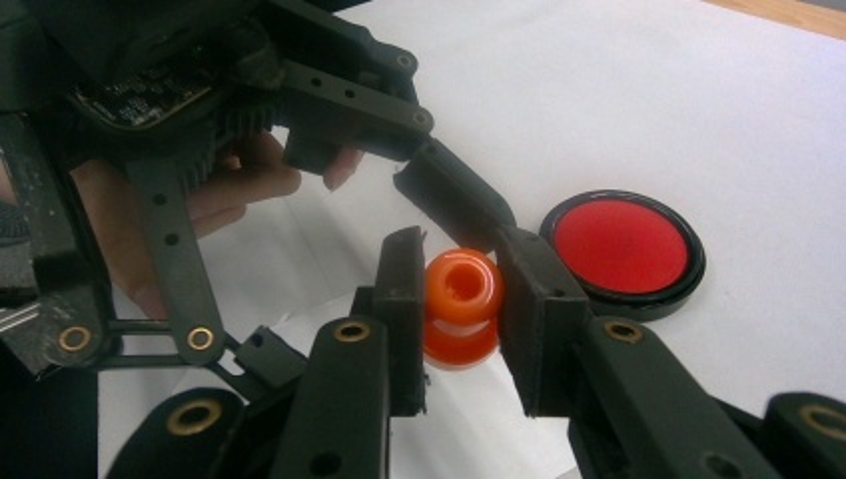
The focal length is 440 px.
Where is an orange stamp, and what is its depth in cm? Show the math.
Pixel: (459, 300)
Edges: (461, 368), (466, 249)
Apparent size = √((466 - 461)² + (368 - 249)²) = 119 px
Real size ≈ 2.6 cm
Depth = focal length × real size / apparent size = 440 × 2.6 / 119 = 9.6 cm
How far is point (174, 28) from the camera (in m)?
0.083
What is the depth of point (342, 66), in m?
0.138
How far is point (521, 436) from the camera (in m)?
0.155
